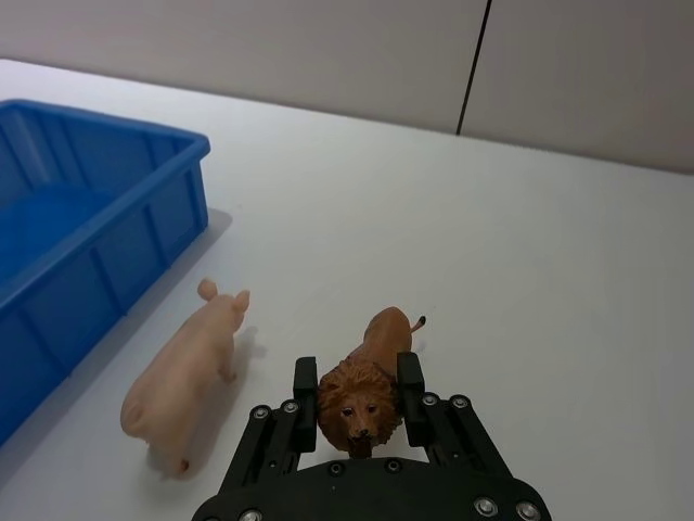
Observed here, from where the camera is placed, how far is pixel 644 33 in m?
0.393

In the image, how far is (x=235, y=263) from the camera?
0.318 meters

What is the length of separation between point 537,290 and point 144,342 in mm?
272

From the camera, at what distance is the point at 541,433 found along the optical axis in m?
0.229

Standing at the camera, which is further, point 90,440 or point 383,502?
point 90,440

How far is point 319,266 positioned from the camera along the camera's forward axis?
32.1 cm

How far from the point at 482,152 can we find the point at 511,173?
0.146 ft

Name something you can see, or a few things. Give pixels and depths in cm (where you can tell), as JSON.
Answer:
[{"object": "brown plastic toy lion", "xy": [374, 337]}, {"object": "pale pink plastic toy pig", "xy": [190, 375], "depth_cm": 19.1}]

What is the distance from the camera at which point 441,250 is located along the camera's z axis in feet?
1.127

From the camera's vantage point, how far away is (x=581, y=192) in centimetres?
41.5

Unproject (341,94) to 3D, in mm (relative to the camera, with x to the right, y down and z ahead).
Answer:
(-5, -201, 515)

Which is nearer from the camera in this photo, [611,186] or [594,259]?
[594,259]

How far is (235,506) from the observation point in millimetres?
99

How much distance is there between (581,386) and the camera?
0.833 feet

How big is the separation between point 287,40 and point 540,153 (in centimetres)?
31.3

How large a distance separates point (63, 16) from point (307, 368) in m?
0.618

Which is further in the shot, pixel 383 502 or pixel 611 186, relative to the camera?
pixel 611 186

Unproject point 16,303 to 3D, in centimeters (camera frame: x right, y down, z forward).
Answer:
(-14.3, 1.8, 18.5)
